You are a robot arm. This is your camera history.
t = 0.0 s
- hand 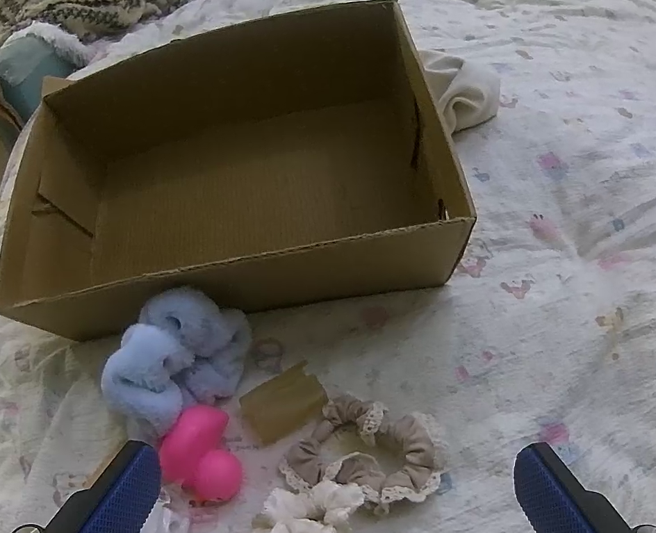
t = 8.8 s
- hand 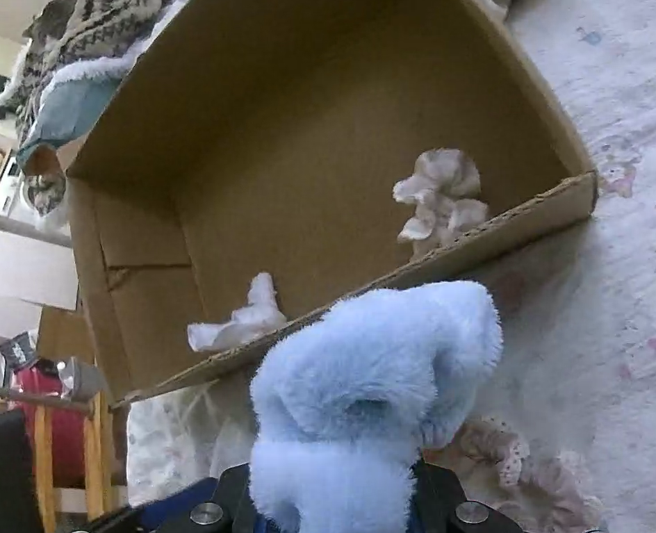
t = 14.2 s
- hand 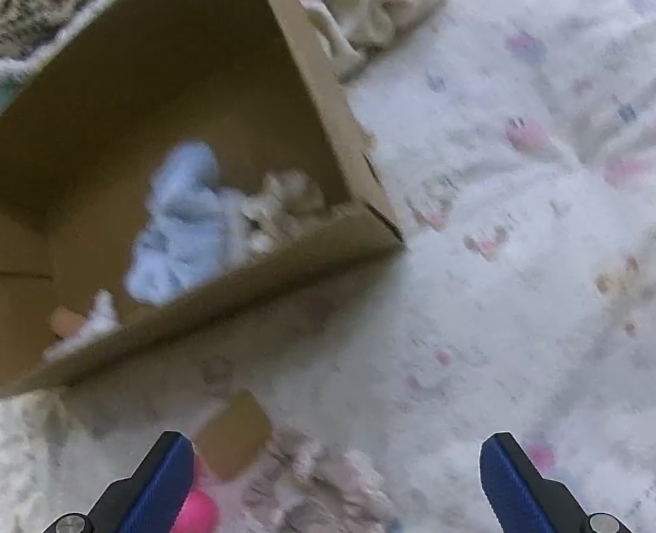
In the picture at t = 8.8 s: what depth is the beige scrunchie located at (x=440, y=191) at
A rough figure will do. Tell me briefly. 19 centimetres from the camera.
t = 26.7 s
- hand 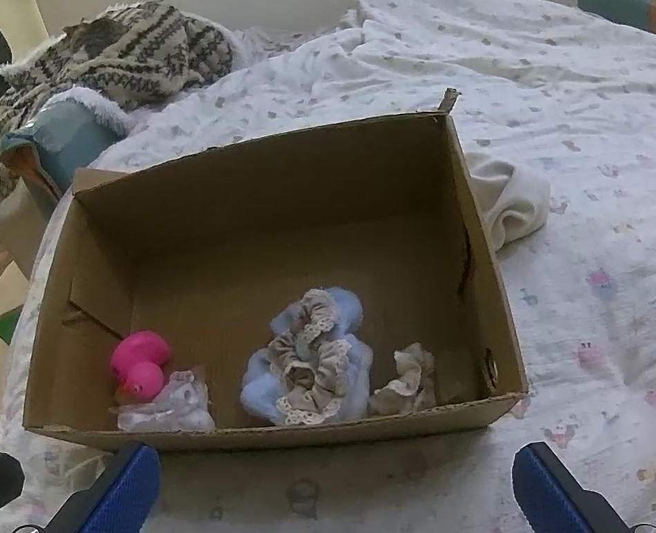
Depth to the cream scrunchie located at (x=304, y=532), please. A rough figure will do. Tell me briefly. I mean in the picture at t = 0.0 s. That's 14 centimetres.
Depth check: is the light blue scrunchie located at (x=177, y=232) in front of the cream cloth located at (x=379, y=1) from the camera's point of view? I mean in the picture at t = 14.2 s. yes
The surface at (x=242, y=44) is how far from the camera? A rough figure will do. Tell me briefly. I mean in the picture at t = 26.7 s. 103 centimetres, roughly.
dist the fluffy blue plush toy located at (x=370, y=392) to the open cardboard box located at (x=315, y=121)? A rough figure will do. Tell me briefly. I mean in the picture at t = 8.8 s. I get 23 centimetres.
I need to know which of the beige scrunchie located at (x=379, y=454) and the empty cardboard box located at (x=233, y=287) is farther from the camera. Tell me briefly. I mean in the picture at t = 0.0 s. The more distant is the empty cardboard box.
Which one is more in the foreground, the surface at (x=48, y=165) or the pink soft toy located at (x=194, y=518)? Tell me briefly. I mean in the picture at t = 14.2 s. Looks like the pink soft toy located at (x=194, y=518).
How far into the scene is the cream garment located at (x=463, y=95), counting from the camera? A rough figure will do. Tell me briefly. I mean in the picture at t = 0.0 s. I'd say 34 centimetres.
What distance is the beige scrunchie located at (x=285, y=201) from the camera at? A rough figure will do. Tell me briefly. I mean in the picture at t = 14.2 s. It's about 22 centimetres away.
